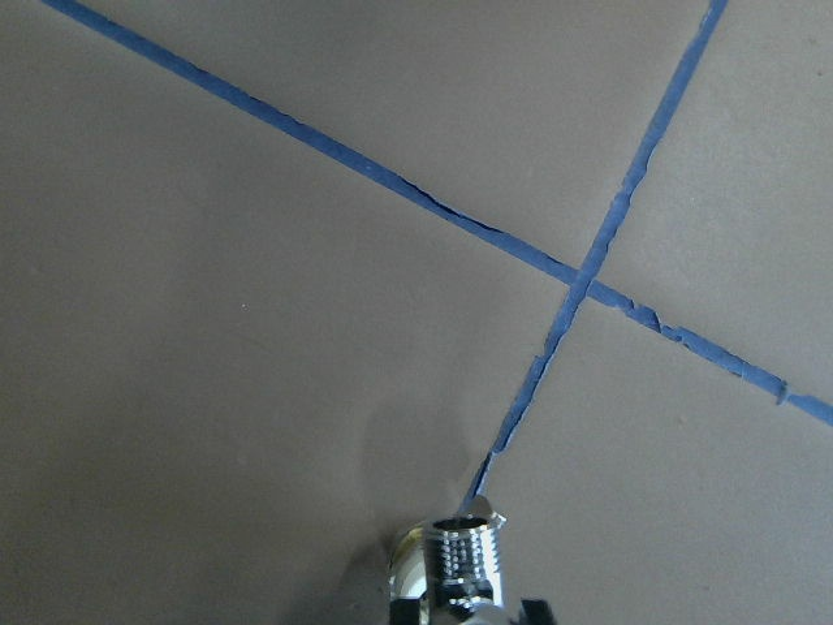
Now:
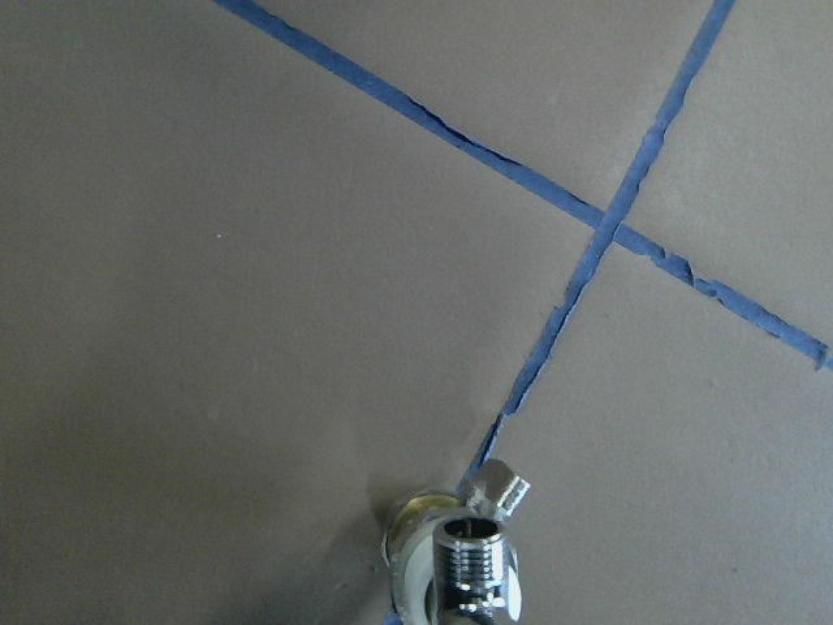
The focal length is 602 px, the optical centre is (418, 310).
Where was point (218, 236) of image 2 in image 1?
[242, 305]
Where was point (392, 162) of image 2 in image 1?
[389, 234]
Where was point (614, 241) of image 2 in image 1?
[588, 295]
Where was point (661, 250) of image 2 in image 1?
[630, 302]
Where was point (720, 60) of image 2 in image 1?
[679, 129]
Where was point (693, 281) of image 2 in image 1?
[660, 329]
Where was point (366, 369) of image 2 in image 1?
[371, 416]
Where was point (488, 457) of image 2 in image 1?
[480, 491]
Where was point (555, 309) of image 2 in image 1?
[536, 357]
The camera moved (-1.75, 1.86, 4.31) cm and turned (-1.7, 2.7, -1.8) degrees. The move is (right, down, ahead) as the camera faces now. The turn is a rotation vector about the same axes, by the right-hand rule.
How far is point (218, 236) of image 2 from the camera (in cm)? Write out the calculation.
Same point in image 1: (242, 305)
Lens distortion: small
Without the rotation = (242, 305) rotated by (1.7, -2.7, 1.8) degrees = (211, 281)
Disparity in y = 281 − 236 = 45 px
Pixels from centre = 281 − 310 = -29 px
Depth = (focal length × move down − pixels from centre × move ahead) ÷ disparity = (602 × 1.86 − (-29) × 4.31) ÷ 45 = (1119.72 − (-124.99)) ÷ 45 = 1244.71 ÷ 45 = 27.7 cm
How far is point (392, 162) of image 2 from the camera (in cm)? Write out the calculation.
Same point in image 1: (389, 234)
Lens distortion: small
Without the rotation = (389, 234) rotated by (1.7, -2.7, 1.8) degrees = (363, 214)
Disparity in y = 214 − 162 = 52 px
Pixels from centre = 214 − 310 = -96 px
Depth = (focal length × move down − pixels from centre × move ahead) ÷ disparity = (602 × 1.86 − (-96) × 4.31) ÷ 52 = (1119.72 − (-413.76)) ÷ 52 = 1533.48 ÷ 52 = 29.5 cm
